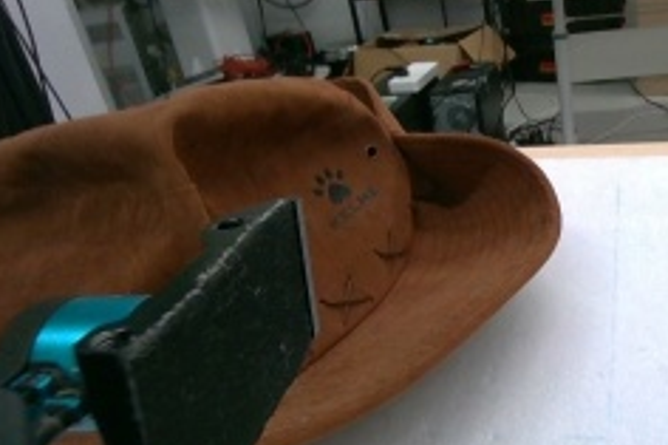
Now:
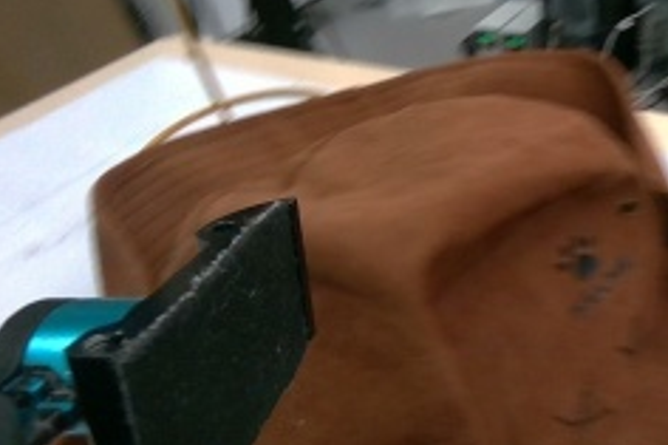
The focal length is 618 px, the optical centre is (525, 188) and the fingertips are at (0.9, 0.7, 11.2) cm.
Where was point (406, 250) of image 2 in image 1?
[155, 114]
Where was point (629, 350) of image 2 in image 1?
[385, 254]
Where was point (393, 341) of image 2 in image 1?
[151, 208]
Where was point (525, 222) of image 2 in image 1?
[278, 148]
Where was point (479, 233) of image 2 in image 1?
[224, 120]
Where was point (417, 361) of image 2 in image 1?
[170, 193]
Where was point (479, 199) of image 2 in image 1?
[222, 94]
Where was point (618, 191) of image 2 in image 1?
[360, 134]
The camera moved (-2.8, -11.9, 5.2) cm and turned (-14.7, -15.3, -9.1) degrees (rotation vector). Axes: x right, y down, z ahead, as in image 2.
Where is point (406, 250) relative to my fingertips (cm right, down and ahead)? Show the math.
Same point in image 1: (155, 114)
Lens distortion: small
Without the rotation = (155, 114) rotated by (14.7, 15.3, 9.1) degrees = (362, -82)
Disparity in y = -82 - 250 = -332 px
Pixels from centre = -82 - 188 = -270 px
Depth = (focal length * move down - pixels from centre * move ahead) / disparity = (618 * (-11.9) - (-270) * 5.2) / (-332) = (-7354.2 - (-1404)) / (-332) = -5950.2 / (-332) = 17.9 cm
Right of the camera = (x - centre x) * depth / focal length = (406 - 525) * 17.9 / 618 = -3.4 cm
Down from the camera = (y - centre y) * depth / focal length = (250 - 188) * 17.9 / 618 = 1.8 cm
Offset = (right, down, depth) - fingertips = (-3.4, 1.8, 17.9) - (0.9, 0.7, 11.2) = (-4.3, 1.1, 6.7) cm
Between the fingers? no
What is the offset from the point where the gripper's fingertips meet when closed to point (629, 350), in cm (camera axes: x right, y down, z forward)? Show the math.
Same point in image 1: (385, 254)
Lens distortion: small
Without the rotation = (385, 254) rotated by (14.7, 15.3, 9.1) degrees = (556, 85)
Disparity in y = 85 - 350 = -265 px
Pixels from centre = 85 - 188 = -103 px
Depth = (focal length * move down - pixels from centre * move ahead) / disparity = (618 * (-11.9) - (-103) * 5.2) / (-265) = (-7354.2 - (-535.6)) / (-265) = -6818.6 / (-265) = 25.7 cm
Right of the camera = (x - centre x) * depth / focal length = (629 - 525) * 25.7 / 618 = 4.3 cm
Down from the camera = (y - centre y) * depth / focal length = (350 - 188) * 25.7 / 618 = 6.7 cm
Offset = (right, down, depth) - fingertips = (4.3, 6.7, 25.7) - (0.9, 0.7, 11.2) = (3.4, 6.0, 14.5) cm
Between the fingers? no
